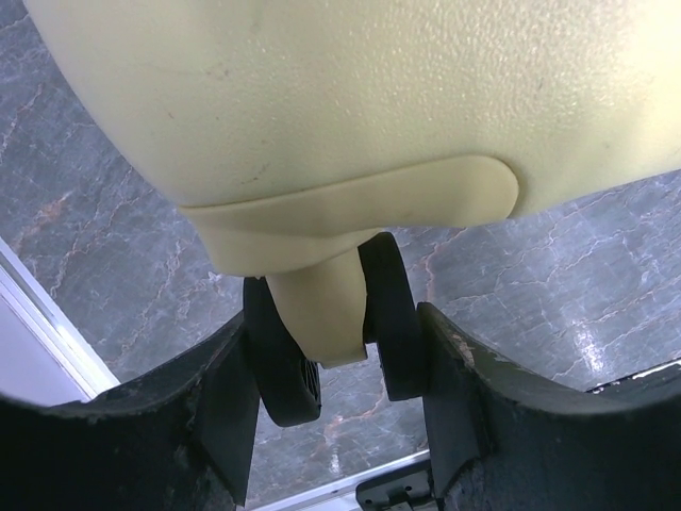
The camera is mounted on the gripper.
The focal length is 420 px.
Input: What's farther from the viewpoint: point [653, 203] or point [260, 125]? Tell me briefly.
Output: Of the pair point [653, 203] and point [260, 125], the one farther out is point [653, 203].
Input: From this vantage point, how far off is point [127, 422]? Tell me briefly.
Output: In this image, the depth of point [127, 422] is roughly 5.2 cm.
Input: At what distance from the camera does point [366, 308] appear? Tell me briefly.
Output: From the viewpoint of this photo, point [366, 308] is 11.5 cm away.
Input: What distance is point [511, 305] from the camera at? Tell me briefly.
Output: Point [511, 305] has a depth from the camera of 32.1 cm.
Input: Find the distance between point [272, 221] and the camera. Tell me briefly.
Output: In camera coordinates, point [272, 221] has a depth of 8.1 cm.
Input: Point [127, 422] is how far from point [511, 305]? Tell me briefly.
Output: The segment joining point [511, 305] and point [127, 422] has a length of 31.1 cm.
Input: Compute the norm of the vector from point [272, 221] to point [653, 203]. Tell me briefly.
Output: The straight-line distance between point [272, 221] and point [653, 203] is 31.4 cm.
